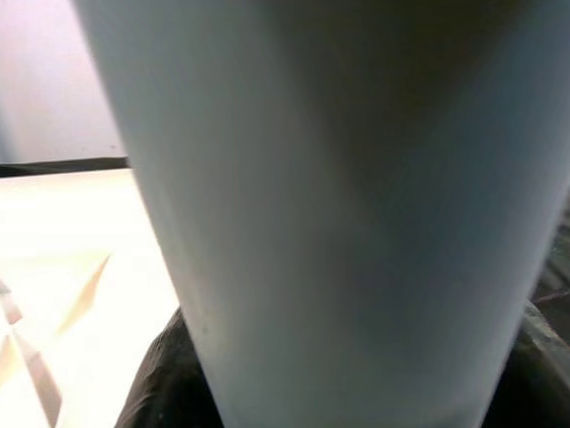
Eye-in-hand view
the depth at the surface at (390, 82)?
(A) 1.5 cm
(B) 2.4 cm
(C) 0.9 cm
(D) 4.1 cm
D
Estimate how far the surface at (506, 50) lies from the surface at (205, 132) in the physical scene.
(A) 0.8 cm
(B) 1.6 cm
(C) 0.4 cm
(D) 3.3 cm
D
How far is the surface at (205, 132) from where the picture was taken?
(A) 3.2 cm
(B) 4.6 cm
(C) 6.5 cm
B
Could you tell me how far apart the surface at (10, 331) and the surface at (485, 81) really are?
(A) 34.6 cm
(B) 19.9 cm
A
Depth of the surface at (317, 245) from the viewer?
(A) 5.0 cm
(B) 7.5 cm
A
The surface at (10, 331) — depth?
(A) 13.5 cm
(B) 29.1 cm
B
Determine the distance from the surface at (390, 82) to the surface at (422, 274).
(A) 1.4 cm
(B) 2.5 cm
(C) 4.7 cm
B
